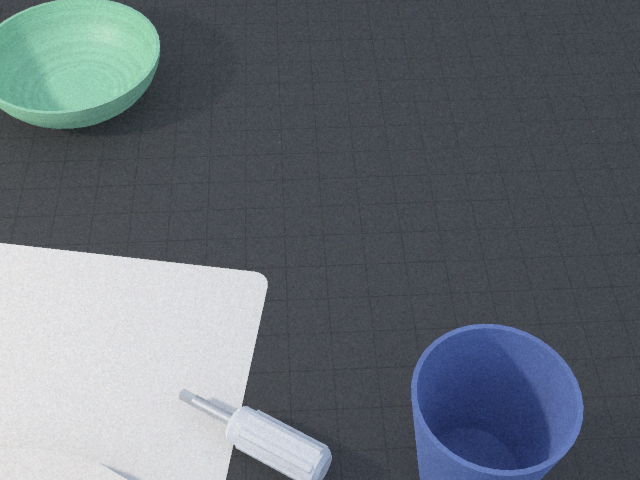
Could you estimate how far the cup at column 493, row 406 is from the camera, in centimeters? 53
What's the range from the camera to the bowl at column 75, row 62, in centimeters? 77
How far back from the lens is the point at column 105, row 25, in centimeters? 77
